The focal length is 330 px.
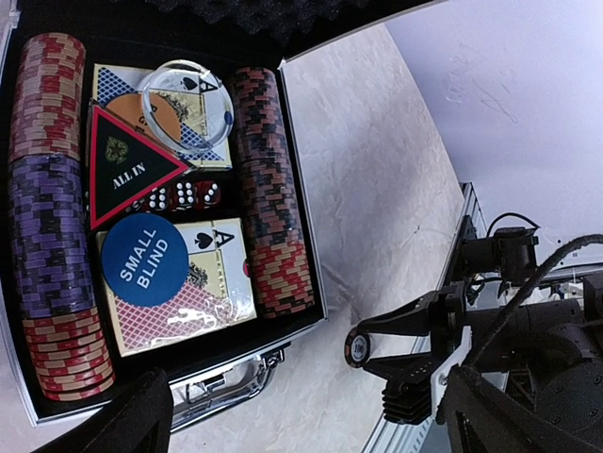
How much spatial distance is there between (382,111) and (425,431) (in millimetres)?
452

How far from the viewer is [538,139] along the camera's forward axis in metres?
0.550

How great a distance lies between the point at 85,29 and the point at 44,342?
159mm

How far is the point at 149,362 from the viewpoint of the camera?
5.91 inches

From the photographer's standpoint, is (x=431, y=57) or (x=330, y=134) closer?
(x=330, y=134)

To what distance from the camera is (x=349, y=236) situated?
0.328m

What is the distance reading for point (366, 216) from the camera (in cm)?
35.6

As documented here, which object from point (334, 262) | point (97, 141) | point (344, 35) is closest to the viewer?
point (97, 141)

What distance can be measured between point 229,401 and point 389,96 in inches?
17.25

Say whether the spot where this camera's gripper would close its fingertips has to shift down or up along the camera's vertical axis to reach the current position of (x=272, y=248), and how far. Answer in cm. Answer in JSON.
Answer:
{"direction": "up", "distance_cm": 3.7}

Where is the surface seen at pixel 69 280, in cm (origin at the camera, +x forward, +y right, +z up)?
(11.7, -10.0, -2.3)

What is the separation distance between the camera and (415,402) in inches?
7.03

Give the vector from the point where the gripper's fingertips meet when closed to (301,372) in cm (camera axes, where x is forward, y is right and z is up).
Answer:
(16.3, -0.2, -6.8)

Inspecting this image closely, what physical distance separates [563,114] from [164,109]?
2.253 ft

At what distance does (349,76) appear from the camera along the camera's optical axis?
38.5 cm

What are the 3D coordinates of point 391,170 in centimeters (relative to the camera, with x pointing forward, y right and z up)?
(41.5, 11.4, 7.3)

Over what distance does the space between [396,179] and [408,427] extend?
325 mm

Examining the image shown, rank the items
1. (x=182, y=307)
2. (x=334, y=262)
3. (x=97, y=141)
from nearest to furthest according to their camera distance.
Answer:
(x=97, y=141)
(x=182, y=307)
(x=334, y=262)

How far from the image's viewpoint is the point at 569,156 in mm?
529

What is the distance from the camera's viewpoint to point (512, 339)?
21.6 cm

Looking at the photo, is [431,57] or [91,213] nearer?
[91,213]

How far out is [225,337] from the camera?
0.187m

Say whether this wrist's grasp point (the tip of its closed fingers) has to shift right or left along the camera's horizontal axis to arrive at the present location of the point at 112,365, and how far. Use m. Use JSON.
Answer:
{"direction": "left", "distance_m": 0.093}

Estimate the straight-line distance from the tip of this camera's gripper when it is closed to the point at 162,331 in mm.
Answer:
100

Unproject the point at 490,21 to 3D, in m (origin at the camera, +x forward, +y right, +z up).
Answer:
(0.459, 0.342, 0.375)

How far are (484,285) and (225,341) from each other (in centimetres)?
63.5
